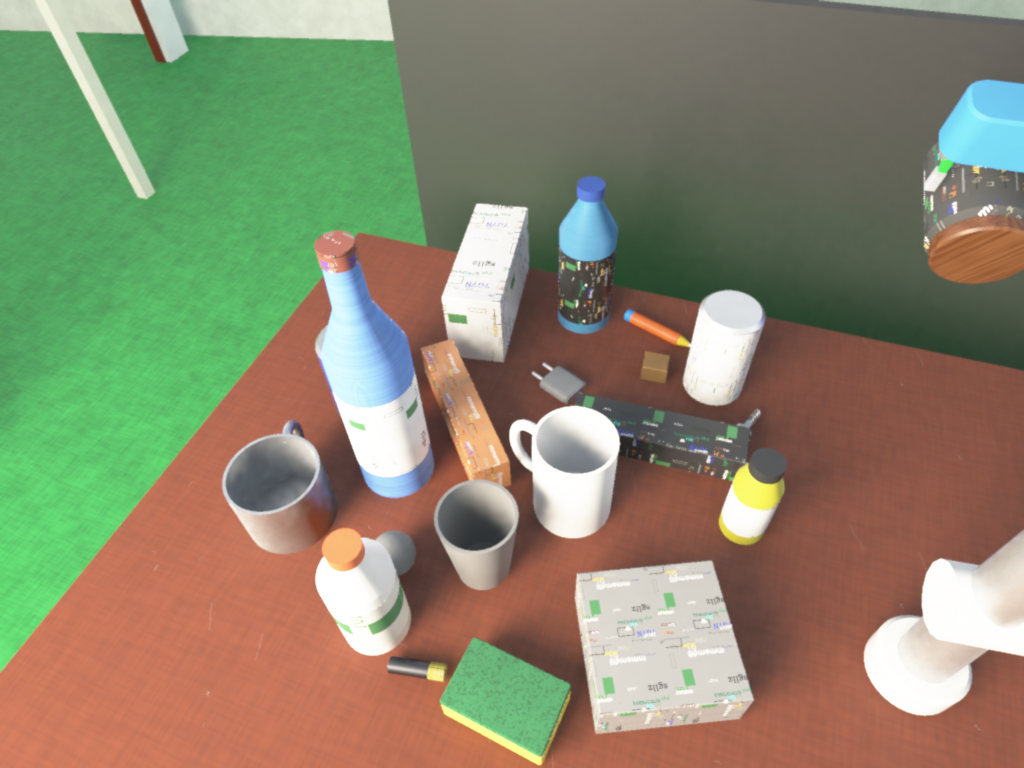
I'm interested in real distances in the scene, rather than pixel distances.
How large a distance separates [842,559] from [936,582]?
160 millimetres

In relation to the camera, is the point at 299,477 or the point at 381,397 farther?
the point at 299,477

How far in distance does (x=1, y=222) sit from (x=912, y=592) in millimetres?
2741

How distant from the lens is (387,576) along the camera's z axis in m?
0.548

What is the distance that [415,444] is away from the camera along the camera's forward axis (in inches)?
26.45

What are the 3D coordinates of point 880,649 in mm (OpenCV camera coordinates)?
(305, 220, 567)

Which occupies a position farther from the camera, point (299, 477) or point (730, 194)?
point (730, 194)

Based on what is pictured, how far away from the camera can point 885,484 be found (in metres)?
0.707

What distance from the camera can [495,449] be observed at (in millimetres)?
697

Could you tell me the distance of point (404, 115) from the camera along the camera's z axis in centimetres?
264.8

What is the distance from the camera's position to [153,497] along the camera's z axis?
0.729m

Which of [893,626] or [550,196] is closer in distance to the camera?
[893,626]

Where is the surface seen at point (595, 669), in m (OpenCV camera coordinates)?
(0.066, 0.227, 0.545)

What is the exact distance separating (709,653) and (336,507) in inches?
15.11

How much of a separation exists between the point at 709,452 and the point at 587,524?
148 millimetres

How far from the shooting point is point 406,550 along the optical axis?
63.9cm

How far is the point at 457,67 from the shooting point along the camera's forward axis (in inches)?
39.35

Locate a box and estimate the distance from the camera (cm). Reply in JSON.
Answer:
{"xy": [487, 282], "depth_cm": 78.6}
